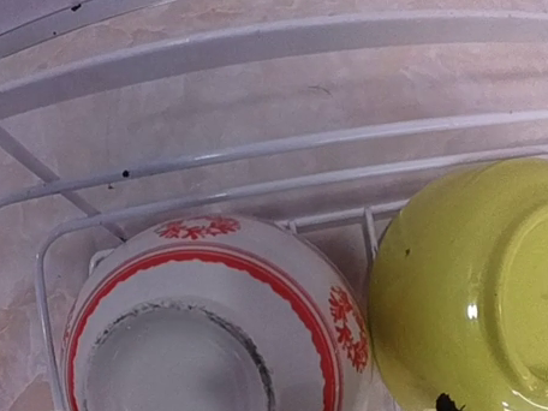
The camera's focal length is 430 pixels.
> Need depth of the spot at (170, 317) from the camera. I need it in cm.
9.3 cm
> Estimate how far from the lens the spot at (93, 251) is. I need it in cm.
17.7 cm
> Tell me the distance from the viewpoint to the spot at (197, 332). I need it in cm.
9.2 cm
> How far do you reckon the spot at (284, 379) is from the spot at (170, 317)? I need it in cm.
3.2 cm
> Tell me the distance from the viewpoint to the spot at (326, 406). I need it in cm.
10.3 cm
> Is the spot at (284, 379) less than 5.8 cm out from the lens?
no
